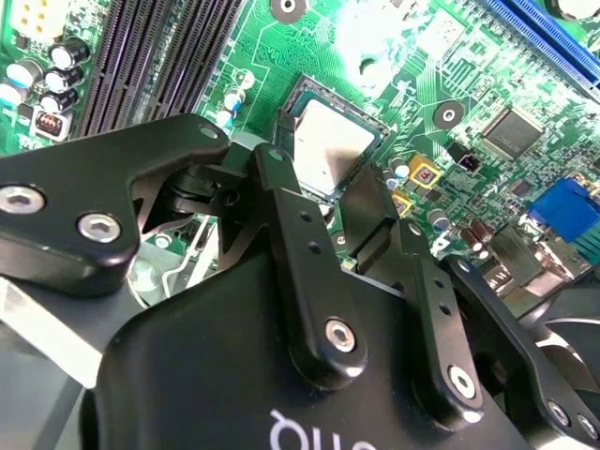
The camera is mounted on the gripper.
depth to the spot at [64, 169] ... 0.07m.
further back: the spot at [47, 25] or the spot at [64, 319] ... The spot at [47, 25].
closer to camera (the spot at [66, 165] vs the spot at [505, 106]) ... The spot at [66, 165].
